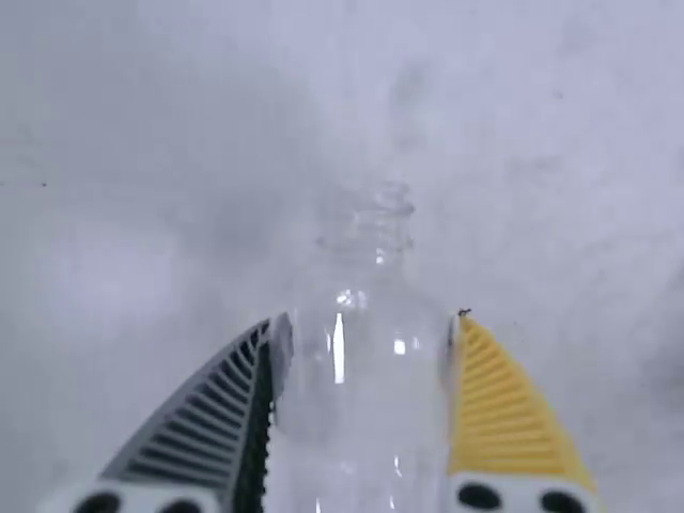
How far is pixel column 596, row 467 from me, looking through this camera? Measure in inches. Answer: 6.5 in
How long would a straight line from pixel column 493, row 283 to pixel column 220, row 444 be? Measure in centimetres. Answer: 9.3 cm
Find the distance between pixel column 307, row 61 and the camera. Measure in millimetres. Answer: 128 mm
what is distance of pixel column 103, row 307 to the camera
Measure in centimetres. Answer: 14.9 cm
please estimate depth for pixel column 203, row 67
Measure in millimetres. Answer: 128 mm
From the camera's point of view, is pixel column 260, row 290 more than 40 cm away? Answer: No
